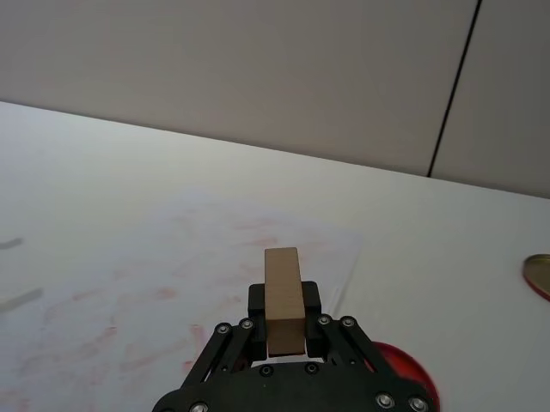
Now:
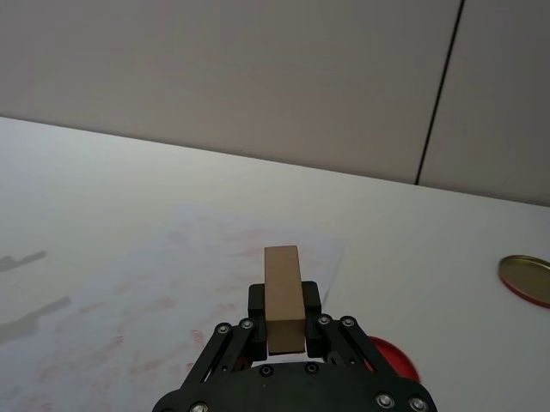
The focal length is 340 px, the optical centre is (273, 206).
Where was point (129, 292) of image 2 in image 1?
[124, 280]
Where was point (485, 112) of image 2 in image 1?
[509, 101]
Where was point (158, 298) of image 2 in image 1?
[155, 288]
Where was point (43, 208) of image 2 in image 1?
[37, 191]
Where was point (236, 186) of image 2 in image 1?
[241, 175]
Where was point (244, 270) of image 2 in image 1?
[248, 261]
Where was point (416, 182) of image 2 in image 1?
[429, 174]
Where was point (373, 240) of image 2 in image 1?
[387, 234]
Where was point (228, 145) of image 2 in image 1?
[233, 133]
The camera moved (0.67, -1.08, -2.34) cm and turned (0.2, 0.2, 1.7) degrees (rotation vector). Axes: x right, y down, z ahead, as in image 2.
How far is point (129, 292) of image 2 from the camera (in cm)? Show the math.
In image 1: (124, 280)
Lens distortion: small
Corrected for the turn = (124, 280) rotated by (-0.2, -0.2, -1.7) degrees = (125, 286)
Parallax in y = 286 - 292 = -6 px, too small to triangulate
Estimated depth: about 30.7 cm
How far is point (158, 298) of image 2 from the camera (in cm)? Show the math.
In image 1: (155, 288)
Lens distortion: small
Corrected for the turn = (155, 288) rotated by (-0.2, -0.2, -1.7) degrees = (156, 293)
Parallax in y = 293 - 298 = -5 px, too small to triangulate
Estimated depth: about 30.1 cm
